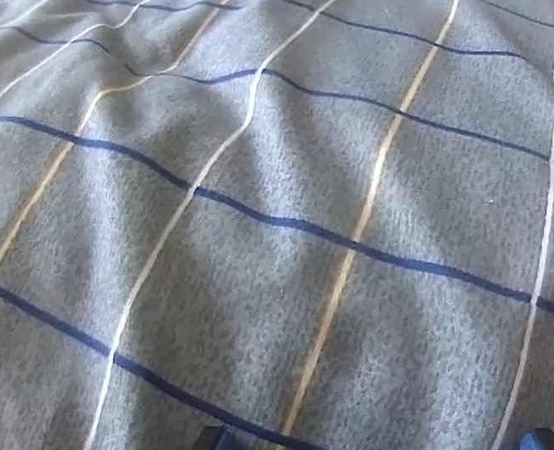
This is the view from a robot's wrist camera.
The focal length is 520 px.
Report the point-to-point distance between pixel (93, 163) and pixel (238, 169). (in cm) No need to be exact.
Close to 4 centimetres.

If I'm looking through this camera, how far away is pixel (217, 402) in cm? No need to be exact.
It's about 12 centimetres away.

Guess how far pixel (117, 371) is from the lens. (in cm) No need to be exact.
Looks like 12 centimetres.

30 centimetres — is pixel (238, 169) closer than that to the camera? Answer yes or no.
yes

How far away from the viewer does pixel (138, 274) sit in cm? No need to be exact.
Close to 13 centimetres.

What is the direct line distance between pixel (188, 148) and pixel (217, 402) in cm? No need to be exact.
Estimated: 7 centimetres.

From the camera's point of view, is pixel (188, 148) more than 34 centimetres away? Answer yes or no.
no

